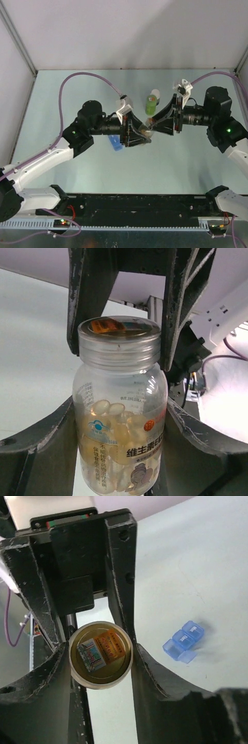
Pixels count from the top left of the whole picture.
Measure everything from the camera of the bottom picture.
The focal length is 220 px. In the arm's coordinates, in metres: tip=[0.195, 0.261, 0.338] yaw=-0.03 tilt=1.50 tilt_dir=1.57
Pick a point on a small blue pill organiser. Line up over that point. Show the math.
Small blue pill organiser: at (184, 641)
Going straight down, the gripper lands at: (103, 646)
Offset right in the image ≈ 0.074 m
Offset up in the image ≈ 0.153 m
Image right, in the arm's axes = (cos(yaw), sin(yaw)) = (cos(-0.03), sin(-0.03)) = (1.000, -0.030)
Image up, in the arm's axes = (-sin(yaw), cos(yaw)) = (0.030, 1.000)
Move = offset right × image right + offset up × image up = 0.074 × (1.000, -0.030) + 0.153 × (0.030, 1.000) = (0.079, 0.151) m
New position = tip + move = (0.195, 0.261) + (0.079, 0.151) = (0.274, 0.412) m
Length of the move = √(0.079² + 0.151²) = 0.170 m
Already lined up (within 0.02 m)? 0.170 ≥ 0.02, so no
